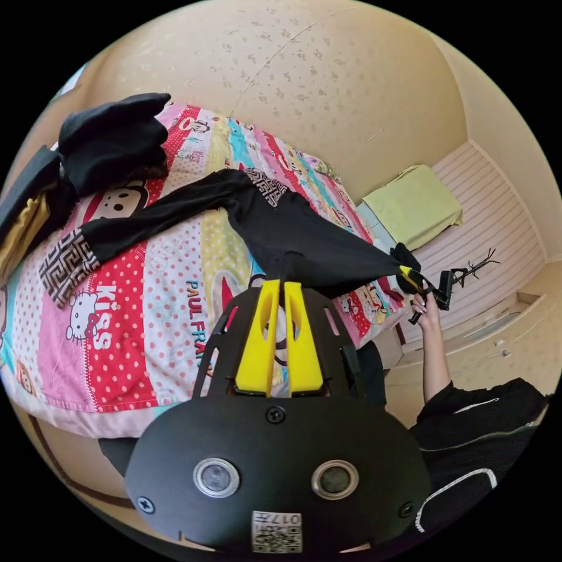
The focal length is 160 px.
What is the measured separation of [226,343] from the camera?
75 mm

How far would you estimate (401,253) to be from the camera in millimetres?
773

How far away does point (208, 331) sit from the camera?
0.256 m

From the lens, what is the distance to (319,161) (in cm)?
114.5

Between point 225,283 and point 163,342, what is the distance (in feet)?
0.526

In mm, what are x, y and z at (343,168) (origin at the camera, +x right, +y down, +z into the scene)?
(636, -1242, 1420)

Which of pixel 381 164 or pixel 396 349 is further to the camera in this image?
pixel 396 349

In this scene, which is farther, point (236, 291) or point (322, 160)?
point (322, 160)

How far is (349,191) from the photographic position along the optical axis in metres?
1.741

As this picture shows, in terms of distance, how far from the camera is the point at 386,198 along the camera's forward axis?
1.675 meters

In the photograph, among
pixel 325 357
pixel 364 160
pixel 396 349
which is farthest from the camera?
pixel 396 349

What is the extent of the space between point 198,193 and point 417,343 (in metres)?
2.976

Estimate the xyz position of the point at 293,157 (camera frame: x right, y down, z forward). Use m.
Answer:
(0.077, -0.948, 1.001)

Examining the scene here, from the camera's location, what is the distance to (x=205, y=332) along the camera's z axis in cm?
25.2

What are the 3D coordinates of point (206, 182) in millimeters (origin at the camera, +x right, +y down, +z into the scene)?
(-208, -283, 372)

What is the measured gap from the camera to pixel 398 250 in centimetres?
78.8

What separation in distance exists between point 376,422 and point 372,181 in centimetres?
232.6

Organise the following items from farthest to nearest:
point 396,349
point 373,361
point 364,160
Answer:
1. point 396,349
2. point 364,160
3. point 373,361

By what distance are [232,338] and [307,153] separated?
1.691 m

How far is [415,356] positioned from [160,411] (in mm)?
2592

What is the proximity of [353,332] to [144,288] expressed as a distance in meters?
0.561

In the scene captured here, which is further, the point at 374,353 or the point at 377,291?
the point at 377,291

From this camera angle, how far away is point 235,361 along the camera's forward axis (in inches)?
2.68
